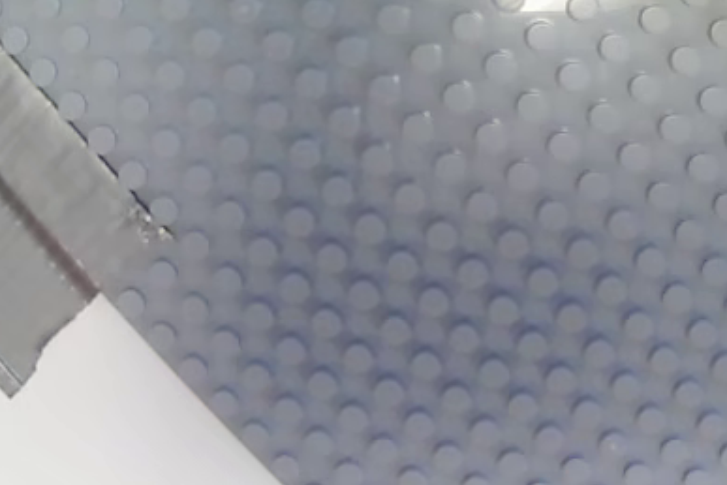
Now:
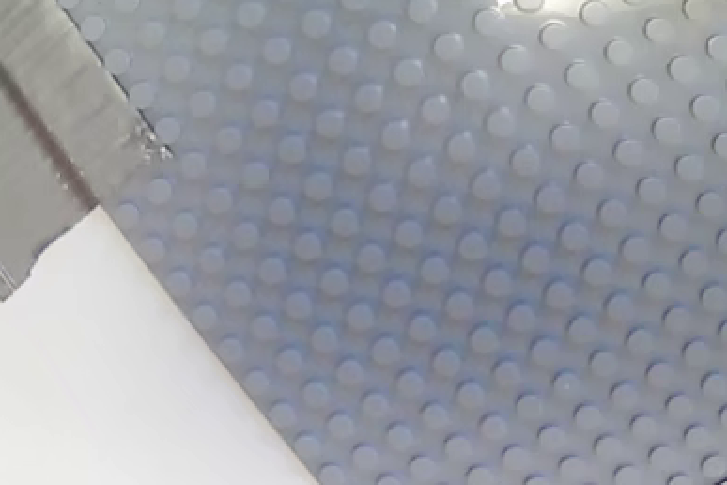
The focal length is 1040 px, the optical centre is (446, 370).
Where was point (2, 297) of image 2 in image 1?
[9, 394]
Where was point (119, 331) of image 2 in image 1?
[135, 422]
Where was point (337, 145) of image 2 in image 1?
[348, 213]
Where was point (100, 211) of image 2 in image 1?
[102, 299]
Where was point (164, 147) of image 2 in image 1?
[162, 228]
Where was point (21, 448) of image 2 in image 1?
out of view
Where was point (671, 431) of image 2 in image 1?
[726, 481]
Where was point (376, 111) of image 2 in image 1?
[387, 173]
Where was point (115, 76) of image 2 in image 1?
[102, 156]
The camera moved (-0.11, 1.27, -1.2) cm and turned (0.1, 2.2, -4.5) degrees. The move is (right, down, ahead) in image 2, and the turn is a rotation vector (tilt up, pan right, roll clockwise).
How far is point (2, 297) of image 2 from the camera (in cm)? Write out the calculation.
In image 1: (9, 394)
Lens distortion: too large to triangulate
Depth ≈ 19.1 cm
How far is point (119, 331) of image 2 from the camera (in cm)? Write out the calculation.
In image 1: (135, 422)
Lens distortion: too large to triangulate
Depth ≈ 19.4 cm
